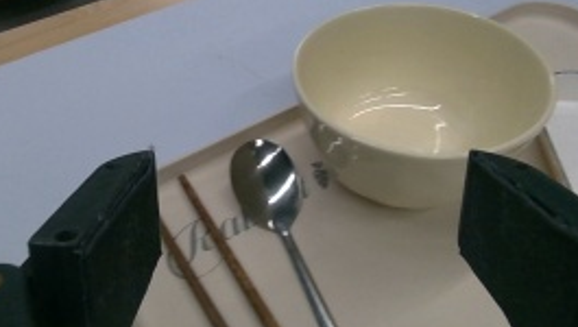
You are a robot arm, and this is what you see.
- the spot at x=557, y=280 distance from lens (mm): 76
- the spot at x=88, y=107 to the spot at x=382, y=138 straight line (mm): 196
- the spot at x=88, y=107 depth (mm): 315
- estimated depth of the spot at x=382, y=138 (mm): 282
